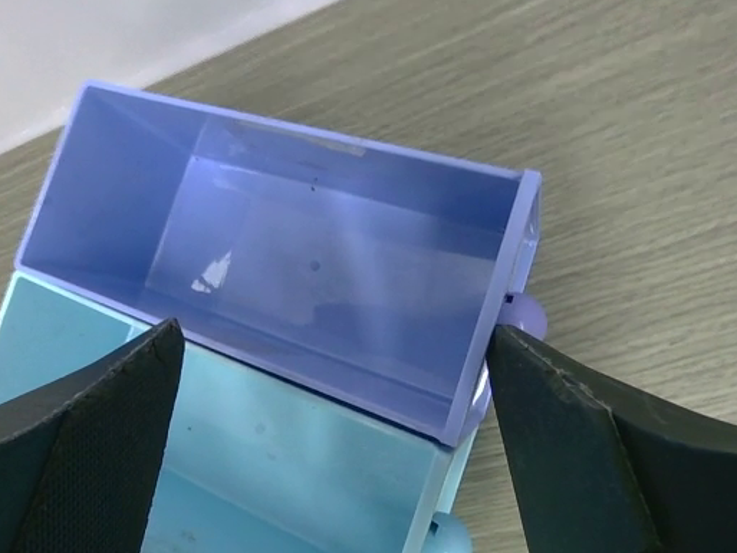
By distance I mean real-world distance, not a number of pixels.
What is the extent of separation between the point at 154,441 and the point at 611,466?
0.310 ft

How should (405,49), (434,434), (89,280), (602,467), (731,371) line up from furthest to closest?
(405,49) > (89,280) > (731,371) > (434,434) > (602,467)

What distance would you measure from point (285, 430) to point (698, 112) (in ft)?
0.66

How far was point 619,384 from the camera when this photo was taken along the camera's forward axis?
10.5 cm

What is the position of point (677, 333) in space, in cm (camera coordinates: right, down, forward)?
(10.8, 2.0, 19.9)

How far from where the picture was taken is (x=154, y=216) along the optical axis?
254 mm

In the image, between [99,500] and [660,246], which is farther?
[660,246]

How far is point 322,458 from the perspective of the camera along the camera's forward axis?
0.745 feet

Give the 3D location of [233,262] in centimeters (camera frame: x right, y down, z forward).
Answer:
(-6.1, -0.6, 25.3)

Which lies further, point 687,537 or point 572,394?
point 572,394

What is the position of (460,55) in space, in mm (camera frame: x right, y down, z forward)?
(38, -93, 235)

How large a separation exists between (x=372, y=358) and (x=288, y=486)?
0.207 feet

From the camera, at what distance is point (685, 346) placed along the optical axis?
19.8 centimetres

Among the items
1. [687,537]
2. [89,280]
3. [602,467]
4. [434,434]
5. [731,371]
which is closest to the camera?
[687,537]

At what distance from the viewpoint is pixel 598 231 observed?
0.692 feet

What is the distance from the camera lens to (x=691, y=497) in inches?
2.64

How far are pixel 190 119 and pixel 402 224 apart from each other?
9.1 centimetres

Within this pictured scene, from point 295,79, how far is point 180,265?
0.331 feet

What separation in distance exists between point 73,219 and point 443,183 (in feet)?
0.47

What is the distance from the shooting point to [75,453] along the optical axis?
0.09 m

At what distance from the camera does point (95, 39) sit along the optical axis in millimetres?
255

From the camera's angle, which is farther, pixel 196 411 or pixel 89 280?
pixel 196 411

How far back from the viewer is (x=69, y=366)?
21.1 centimetres
